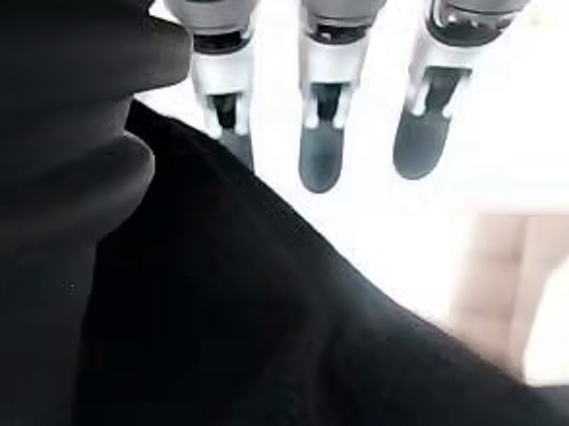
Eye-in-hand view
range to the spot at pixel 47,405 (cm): 7.1
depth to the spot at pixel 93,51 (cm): 5.9
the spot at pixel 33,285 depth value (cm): 6.3
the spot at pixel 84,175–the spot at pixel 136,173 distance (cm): 0.7
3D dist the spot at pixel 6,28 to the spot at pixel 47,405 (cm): 4.3
